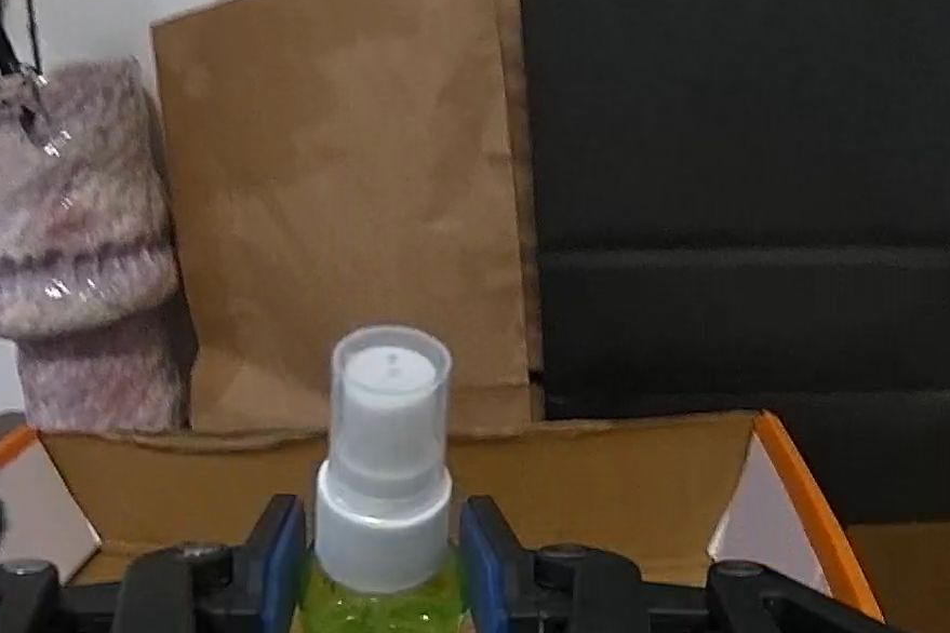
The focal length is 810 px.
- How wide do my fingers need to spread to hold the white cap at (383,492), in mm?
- around 17 millimeters
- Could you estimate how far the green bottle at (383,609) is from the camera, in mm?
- around 120 millimeters
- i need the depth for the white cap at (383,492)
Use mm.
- around 114 millimeters
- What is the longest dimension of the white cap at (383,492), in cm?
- around 4.1 centimeters
